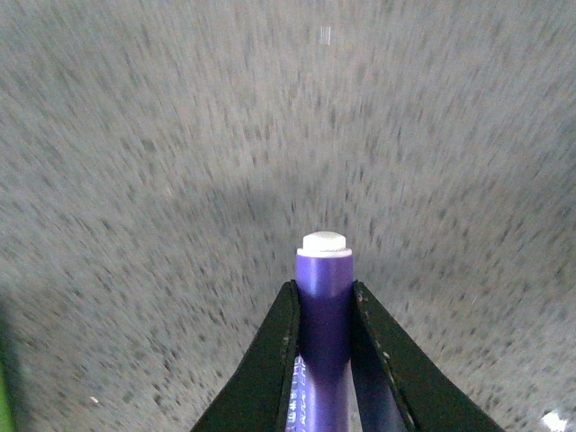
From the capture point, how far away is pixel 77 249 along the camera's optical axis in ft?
0.47

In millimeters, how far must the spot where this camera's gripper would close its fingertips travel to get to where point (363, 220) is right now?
48

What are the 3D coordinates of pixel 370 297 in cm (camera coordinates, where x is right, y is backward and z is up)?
(2.1, -9.2, -1.9)

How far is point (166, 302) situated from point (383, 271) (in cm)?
8.4

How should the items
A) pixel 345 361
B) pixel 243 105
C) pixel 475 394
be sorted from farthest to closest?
1. pixel 243 105
2. pixel 475 394
3. pixel 345 361

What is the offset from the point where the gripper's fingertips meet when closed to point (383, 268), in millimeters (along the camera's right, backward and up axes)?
(27, -34, 3)

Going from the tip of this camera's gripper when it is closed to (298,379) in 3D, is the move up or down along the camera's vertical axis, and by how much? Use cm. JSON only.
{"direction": "down", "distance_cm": 1.9}

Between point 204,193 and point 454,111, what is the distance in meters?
0.11

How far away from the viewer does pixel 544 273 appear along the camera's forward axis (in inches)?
5.21

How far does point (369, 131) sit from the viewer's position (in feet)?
0.47

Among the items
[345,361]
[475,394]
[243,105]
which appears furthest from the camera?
[243,105]

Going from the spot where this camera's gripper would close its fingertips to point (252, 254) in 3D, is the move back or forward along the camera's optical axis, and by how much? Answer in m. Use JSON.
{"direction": "forward", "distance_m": 0.038}

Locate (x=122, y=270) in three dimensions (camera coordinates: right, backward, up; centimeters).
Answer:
(-6.5, -14.1, -1.9)

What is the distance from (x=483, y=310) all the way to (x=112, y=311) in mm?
141

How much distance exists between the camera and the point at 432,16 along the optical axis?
15.1 cm

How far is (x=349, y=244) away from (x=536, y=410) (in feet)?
0.29

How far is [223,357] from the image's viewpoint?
13.4 centimetres

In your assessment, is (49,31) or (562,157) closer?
(562,157)

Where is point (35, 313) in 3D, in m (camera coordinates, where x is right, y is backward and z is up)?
(-0.100, -0.141, -0.037)

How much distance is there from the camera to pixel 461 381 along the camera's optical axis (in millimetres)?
128

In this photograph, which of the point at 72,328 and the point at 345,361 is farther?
the point at 72,328

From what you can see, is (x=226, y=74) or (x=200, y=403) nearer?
(x=200, y=403)

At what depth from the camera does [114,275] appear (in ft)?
0.46

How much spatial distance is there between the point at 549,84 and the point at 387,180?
0.254ft

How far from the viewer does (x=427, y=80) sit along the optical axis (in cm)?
14.7

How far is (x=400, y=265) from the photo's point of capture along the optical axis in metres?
0.14
